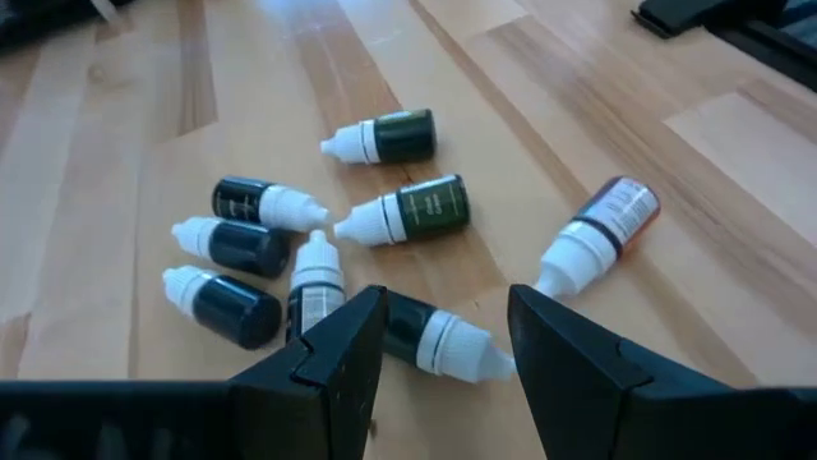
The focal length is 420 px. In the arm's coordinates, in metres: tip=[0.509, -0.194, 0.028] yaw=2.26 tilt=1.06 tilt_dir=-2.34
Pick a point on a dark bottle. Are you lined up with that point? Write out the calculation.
Dark bottle: pixel (432, 339)
Where the gripper would land if lowered vertically: (452, 319)
Gap right in the picture: about -0.006 m
Gap up in the picture: about -0.006 m
Picture right, in the arm's axes = (cos(yaw), sin(yaw)) = (cos(2.26), sin(2.26)) = (-0.636, 0.772)
Picture up, in the arm's axes = (-sin(yaw), cos(yaw)) = (-0.772, -0.636)
Move = gap right * picture right + gap up * picture up = -0.006 * (-0.636, 0.772) + (-0.006) * (-0.772, -0.636) = (0.008, -0.001) m
Target = tip + move = (0.509, -0.194) + (0.008, -0.001) = (0.517, -0.195) m
Length of the move = sqrt(0.008^2 + (-0.001)^2) = 0.008 m
Lined up (within 0.02 m)? 0.008 < 0.02, so yes
